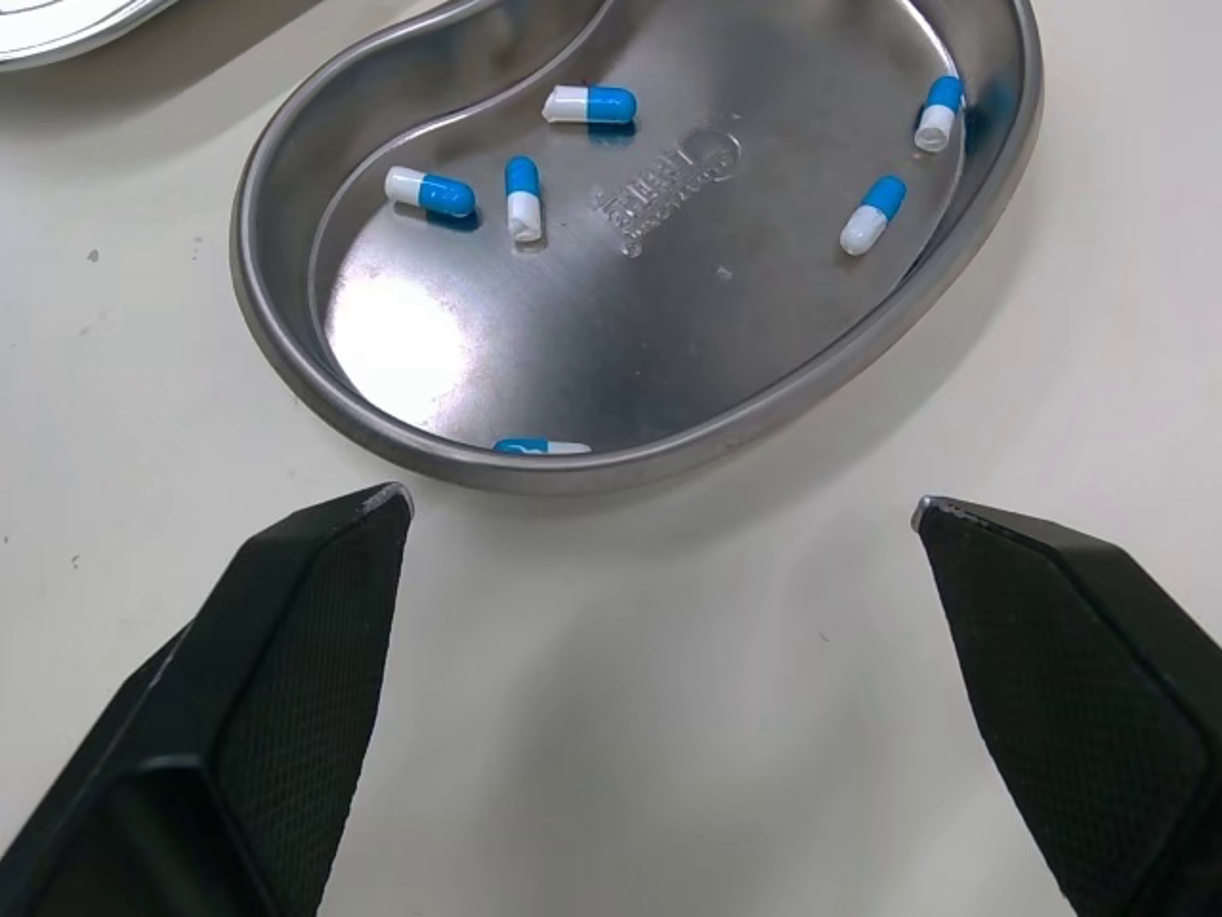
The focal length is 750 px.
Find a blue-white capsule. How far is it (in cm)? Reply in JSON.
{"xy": [569, 104], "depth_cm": 16.8}
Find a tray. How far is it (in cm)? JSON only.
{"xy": [655, 339], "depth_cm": 15.5}
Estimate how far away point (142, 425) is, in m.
0.154
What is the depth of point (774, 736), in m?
0.130
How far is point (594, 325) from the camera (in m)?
0.156
